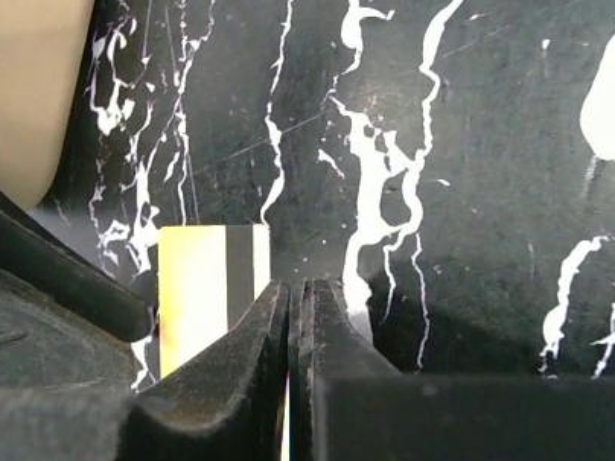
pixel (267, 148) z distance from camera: 180 millimetres.
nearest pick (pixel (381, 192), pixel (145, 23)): Pixel (381, 192).
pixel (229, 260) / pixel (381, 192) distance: 60 millimetres.
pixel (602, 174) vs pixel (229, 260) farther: Pixel (229, 260).
